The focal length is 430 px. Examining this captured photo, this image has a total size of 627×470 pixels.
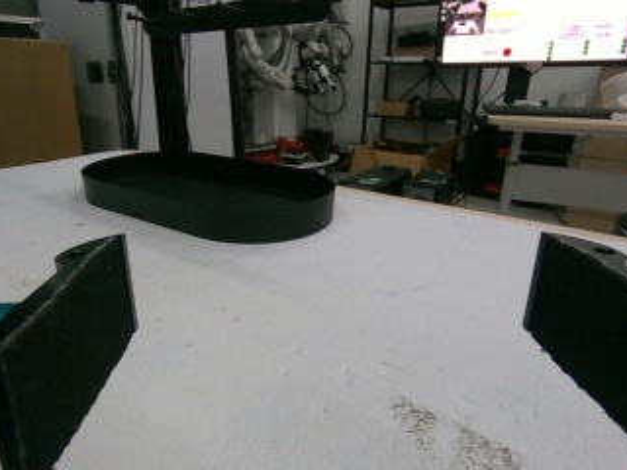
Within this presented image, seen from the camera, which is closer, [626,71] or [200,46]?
[626,71]

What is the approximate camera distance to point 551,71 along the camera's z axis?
2636mm

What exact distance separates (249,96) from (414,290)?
8.393 feet

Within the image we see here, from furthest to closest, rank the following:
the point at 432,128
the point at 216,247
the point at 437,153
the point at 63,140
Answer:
1. the point at 432,128
2. the point at 437,153
3. the point at 63,140
4. the point at 216,247

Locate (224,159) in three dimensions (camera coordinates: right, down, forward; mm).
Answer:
(-108, -91, 510)

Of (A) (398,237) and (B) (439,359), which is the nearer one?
(B) (439,359)

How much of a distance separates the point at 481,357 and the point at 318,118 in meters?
3.28

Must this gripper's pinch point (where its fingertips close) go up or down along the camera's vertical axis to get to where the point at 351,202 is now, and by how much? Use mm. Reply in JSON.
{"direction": "up", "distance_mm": 41}

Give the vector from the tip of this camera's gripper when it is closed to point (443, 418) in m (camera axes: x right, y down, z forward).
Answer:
(0.052, 0.069, 0.066)

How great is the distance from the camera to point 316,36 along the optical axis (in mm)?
2859

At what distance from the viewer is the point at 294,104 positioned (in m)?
2.88

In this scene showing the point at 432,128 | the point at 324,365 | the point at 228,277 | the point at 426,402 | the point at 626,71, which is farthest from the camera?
the point at 432,128

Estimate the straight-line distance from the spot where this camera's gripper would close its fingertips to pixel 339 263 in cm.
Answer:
20.3

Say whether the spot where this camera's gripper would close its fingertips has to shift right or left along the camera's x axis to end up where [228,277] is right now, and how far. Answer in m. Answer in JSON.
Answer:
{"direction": "left", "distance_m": 0.059}

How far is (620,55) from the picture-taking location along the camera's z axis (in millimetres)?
1409

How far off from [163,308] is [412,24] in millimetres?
3189

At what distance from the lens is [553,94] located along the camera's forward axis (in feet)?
8.72

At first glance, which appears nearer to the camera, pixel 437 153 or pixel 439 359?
pixel 439 359

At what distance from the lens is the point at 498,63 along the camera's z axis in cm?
155.2

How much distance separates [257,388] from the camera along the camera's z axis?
0.19m

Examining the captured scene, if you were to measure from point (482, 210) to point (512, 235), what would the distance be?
2.31 meters

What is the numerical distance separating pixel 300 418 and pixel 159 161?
17.58 inches

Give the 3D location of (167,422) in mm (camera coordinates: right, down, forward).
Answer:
(-59, 76, 168)

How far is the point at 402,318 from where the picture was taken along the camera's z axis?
24.8 centimetres

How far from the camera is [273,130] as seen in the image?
2.76 m

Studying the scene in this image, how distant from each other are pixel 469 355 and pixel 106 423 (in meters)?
0.17

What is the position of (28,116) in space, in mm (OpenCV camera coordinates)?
(-1035, -431, 1467)
